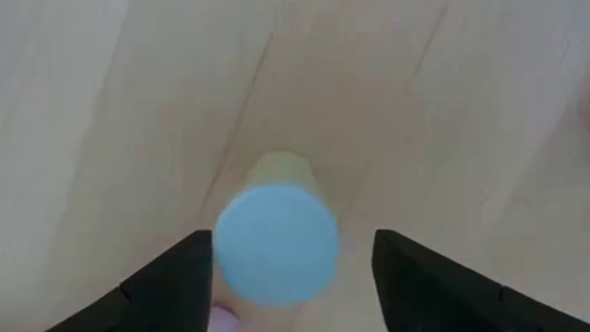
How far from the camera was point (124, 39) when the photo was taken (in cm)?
14.5

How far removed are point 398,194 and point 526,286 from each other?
0.056 metres

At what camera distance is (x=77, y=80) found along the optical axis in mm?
147

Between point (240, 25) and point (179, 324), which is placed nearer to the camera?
point (179, 324)

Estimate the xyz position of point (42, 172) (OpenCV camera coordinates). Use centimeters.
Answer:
(-9.1, 0.2, 15.3)

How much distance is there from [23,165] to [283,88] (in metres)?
0.097

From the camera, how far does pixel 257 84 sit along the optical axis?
149 mm

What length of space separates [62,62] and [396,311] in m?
0.130

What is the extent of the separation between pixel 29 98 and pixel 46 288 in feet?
0.234

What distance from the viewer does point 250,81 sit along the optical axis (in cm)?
14.9

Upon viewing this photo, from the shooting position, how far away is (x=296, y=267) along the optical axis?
0.094 meters

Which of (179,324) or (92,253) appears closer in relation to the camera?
(179,324)

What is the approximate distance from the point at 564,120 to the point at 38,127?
0.175 meters

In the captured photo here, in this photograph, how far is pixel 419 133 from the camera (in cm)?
15.3

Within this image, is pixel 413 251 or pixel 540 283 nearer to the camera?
pixel 413 251

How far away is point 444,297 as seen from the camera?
0.075m

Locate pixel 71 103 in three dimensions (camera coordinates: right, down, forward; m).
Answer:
(-0.077, -0.021, 0.149)

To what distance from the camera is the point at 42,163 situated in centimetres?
15.3

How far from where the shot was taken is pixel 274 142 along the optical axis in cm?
15.3

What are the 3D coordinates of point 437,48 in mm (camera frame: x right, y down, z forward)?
(44, -37, 148)
